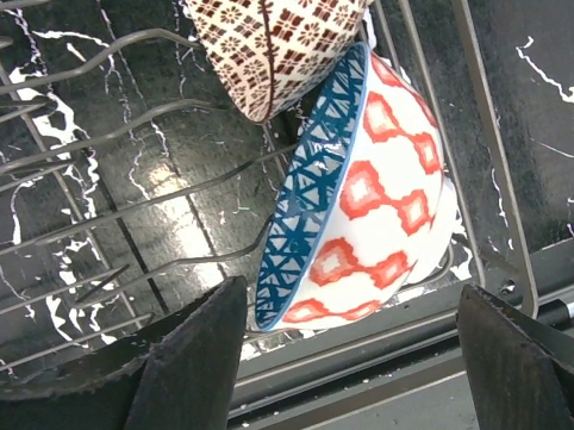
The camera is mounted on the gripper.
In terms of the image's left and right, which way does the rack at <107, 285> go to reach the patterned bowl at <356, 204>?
right
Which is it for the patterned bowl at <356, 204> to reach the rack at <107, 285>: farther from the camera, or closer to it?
farther
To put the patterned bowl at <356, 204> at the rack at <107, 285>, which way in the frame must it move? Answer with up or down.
down
